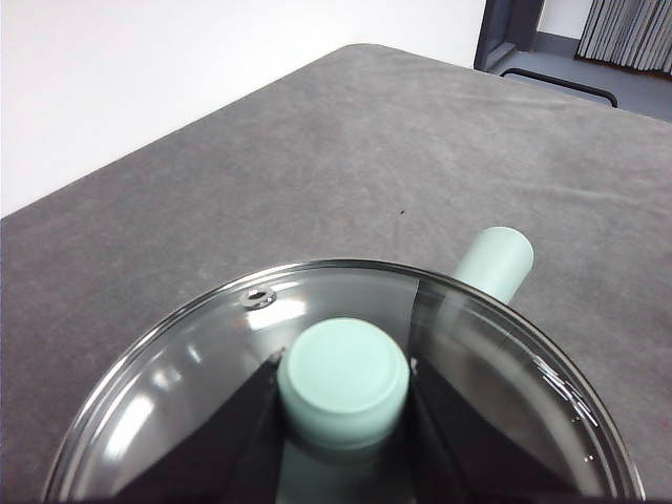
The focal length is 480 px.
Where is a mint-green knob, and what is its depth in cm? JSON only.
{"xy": [343, 370], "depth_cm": 10.9}
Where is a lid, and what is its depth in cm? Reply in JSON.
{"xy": [171, 380], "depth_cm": 16.3}
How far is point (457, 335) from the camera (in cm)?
17.9
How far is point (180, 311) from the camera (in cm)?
17.5
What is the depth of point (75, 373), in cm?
31.6
